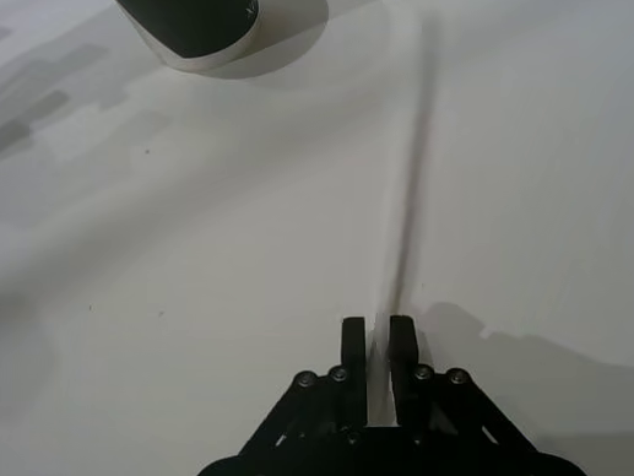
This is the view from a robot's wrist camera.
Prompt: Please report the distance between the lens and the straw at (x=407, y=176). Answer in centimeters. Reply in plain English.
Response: The distance between the lens and the straw at (x=407, y=176) is 21.6 centimeters.

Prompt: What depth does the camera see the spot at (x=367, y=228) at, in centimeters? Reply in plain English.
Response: The estimated depth of the spot at (x=367, y=228) from the camera is 20.6 centimeters.

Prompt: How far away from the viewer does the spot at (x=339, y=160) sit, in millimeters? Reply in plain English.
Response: The camera is separated from the spot at (x=339, y=160) by 225 millimeters.

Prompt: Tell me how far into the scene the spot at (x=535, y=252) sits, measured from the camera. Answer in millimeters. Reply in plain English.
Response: From the viewpoint of this photo, the spot at (x=535, y=252) is 191 millimeters away.

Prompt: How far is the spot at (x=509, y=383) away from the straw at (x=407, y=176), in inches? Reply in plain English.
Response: A string stretched from the spot at (x=509, y=383) to the straw at (x=407, y=176) would measure 3.8 inches.

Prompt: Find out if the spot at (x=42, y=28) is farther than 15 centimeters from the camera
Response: yes

